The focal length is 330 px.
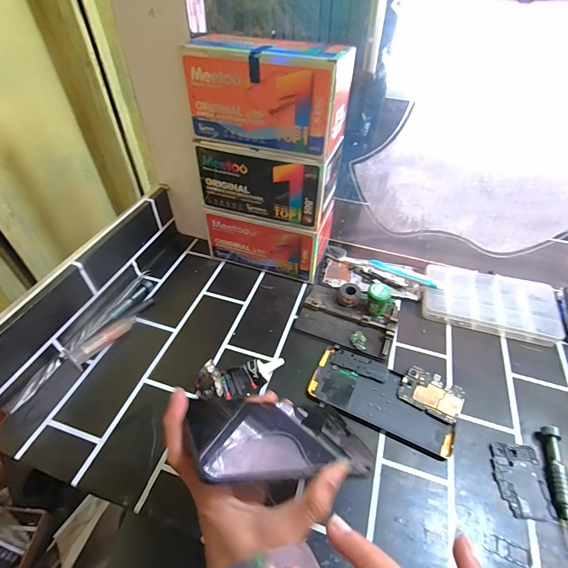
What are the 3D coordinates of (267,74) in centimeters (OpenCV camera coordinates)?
(-1.7, -21.7, 34.4)

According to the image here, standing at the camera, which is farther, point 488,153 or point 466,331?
point 466,331

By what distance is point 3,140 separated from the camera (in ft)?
2.121

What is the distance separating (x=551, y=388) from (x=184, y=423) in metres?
0.433

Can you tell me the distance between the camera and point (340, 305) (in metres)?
0.475

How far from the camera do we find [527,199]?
427 mm

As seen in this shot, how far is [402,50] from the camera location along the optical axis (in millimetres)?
377

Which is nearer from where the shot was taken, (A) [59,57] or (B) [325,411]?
(B) [325,411]

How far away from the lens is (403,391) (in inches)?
15.39

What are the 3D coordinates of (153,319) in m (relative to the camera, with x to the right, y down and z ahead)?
(-0.181, 0.048, 0.460)

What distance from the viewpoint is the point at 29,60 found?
0.661 meters

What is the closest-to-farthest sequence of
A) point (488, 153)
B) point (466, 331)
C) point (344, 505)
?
point (344, 505), point (488, 153), point (466, 331)

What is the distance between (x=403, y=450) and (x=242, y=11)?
1.745ft

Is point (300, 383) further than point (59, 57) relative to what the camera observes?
No

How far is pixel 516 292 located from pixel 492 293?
34 millimetres

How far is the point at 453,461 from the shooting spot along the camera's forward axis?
34.4 centimetres

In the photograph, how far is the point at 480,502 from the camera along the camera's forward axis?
32.1 cm

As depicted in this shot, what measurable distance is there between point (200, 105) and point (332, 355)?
0.341 metres

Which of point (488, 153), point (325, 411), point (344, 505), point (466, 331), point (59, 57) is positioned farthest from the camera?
point (59, 57)

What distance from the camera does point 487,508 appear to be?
317 millimetres

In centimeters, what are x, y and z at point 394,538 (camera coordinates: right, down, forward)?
(10.0, 23.1, 30.2)

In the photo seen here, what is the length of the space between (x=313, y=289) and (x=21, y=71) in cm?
71.1

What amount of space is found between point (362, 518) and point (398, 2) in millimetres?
517
